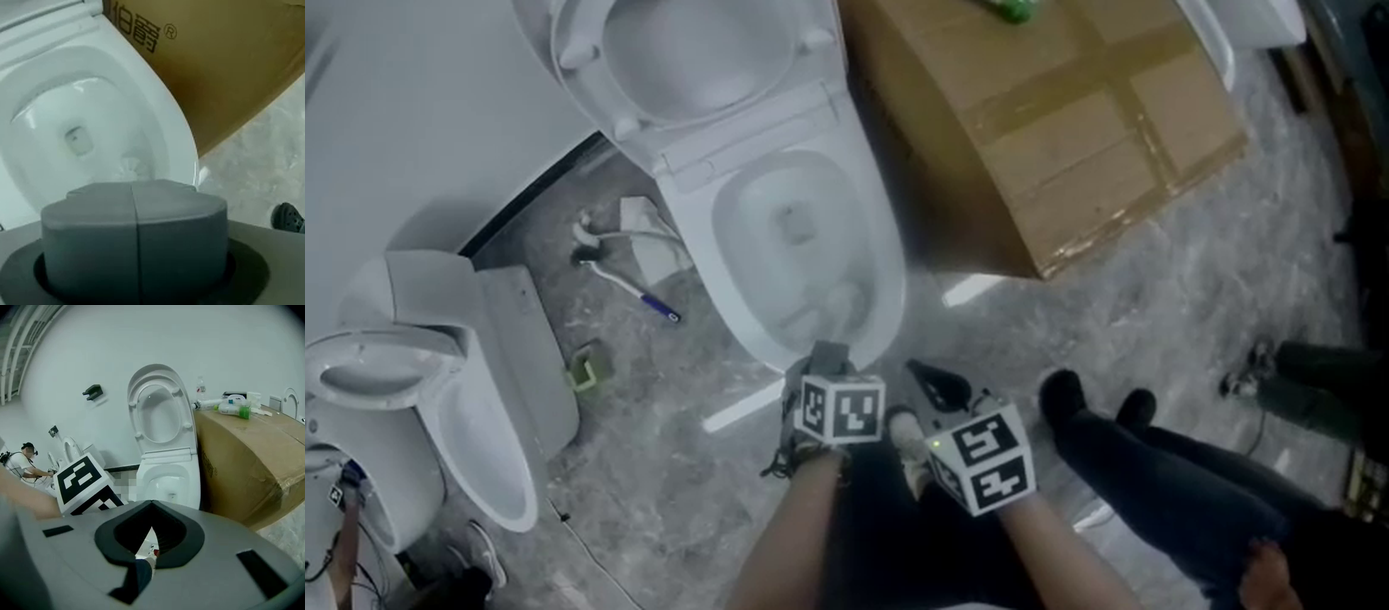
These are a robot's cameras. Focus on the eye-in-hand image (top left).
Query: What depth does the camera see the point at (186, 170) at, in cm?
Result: The camera is 27 centimetres from the point at (186, 170).
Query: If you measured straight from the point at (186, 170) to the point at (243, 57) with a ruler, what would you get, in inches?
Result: Around 8 inches.
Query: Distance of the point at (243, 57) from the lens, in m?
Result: It's 0.26 metres away.
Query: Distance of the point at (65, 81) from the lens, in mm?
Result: 397 millimetres.
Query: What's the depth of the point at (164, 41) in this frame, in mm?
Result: Estimated at 343 millimetres.
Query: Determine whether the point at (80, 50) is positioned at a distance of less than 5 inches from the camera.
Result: No.
